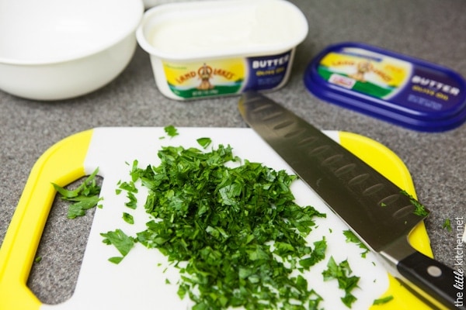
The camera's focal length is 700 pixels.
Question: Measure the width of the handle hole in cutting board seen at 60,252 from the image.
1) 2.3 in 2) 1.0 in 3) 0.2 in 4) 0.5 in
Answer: 2

